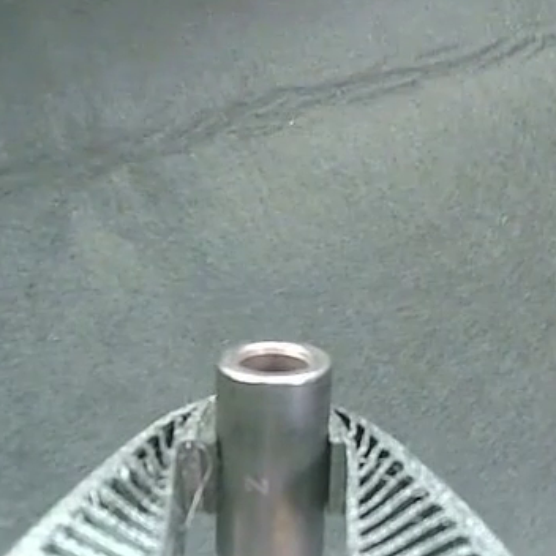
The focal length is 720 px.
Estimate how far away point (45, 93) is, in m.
0.284
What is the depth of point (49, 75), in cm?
28.8
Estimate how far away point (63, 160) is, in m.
0.274
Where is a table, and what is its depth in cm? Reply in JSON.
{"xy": [501, 174], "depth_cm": 30.3}
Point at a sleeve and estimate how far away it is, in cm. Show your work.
Pixel: (274, 474)
Edge pixels: (211, 457), (331, 465)
Span in pixels = sqrt((331 - 211)^2 + (465 - 457)^2) = 120 px
True span: about 2.0 cm
Depth = focal length * true span / span in pixels = 720 * 2.0 / 120 = 12.0 cm
